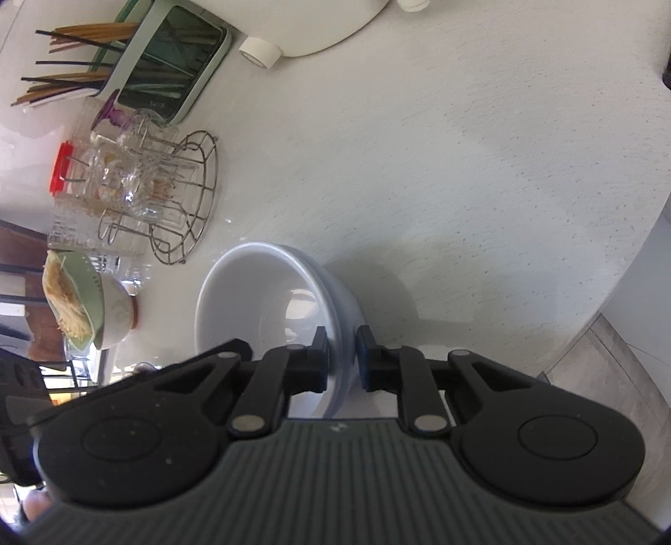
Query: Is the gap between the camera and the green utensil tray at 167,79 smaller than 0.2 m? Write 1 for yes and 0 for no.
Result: 0
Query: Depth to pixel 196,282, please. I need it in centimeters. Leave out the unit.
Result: 30.5
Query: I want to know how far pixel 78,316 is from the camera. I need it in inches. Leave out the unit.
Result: 11.9
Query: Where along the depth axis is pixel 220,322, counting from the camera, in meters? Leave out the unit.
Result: 0.181
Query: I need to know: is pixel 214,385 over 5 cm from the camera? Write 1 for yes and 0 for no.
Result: 1
